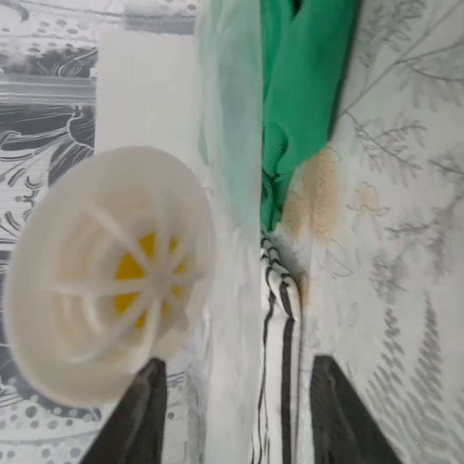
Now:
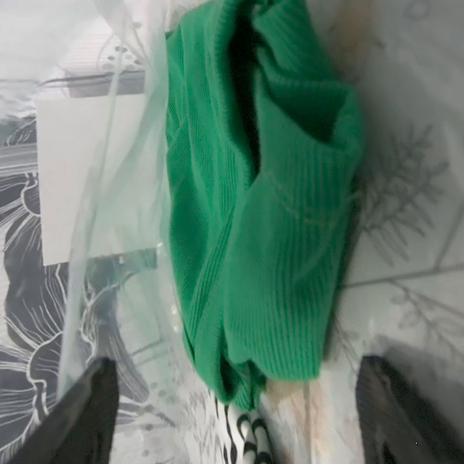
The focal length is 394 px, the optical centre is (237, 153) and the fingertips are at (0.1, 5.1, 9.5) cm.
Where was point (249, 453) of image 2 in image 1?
[264, 260]
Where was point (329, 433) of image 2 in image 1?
[339, 215]
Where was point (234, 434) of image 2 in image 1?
[252, 263]
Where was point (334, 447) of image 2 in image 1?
[343, 221]
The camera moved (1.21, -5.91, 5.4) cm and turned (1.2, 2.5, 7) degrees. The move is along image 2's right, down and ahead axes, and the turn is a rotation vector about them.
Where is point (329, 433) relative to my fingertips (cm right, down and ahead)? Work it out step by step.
Same point in image 1: (339, 215)
Lens distortion: small
Without the rotation = (339, 215) rotated by (-1.2, -2.5, -7) degrees = (328, 211)
Shift in y = 211 - 433 = -222 px
Pixels from centre = 211 - 153 = 58 px
Depth = (focal length · move down - pixels from centre · move ahead) / shift = (394 · (-5.91) - 58 · 5.4) / (-222) = (-2328.54 - 313.2) / (-222) = -2641.74 / (-222) = 11.9 cm
Right of the camera ≈ 2.8 cm
Down from the camera ≈ 7.9 cm
Offset = (right, down, depth) - fingertips = (2.8, 7.9, 11.9) - (0.1, 5.1, 9.5) = (2.7, 2.8, 2.4) cm
Between the fingers? no
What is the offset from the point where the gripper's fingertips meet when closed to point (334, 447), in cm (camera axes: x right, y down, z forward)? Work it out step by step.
Same point in image 1: (343, 221)
Lens distortion: small
Without the rotation = (343, 221) rotated by (-1.2, -2.5, -7) degrees = (333, 216)
Shift in y = 216 - 447 = -231 px
Pixels from centre = 216 - 153 = 63 px
Depth = (focal length · move down - pixels from centre · move ahead) / shift = (394 · (-5.91) - 63 · 5.4) / (-231) = (-2328.54 - 340.2) / (-231) = -2668.74 / (-231) = 11.6 cm
Right of the camera ≈ 2.9 cm
Down from the camera ≈ 8.1 cm
Offset = (right, down, depth) - fingertips = (2.9, 8.1, 11.6) - (0.1, 5.1, 9.5) = (2.8, 3.0, 2.1) cm
Between the fingers? no
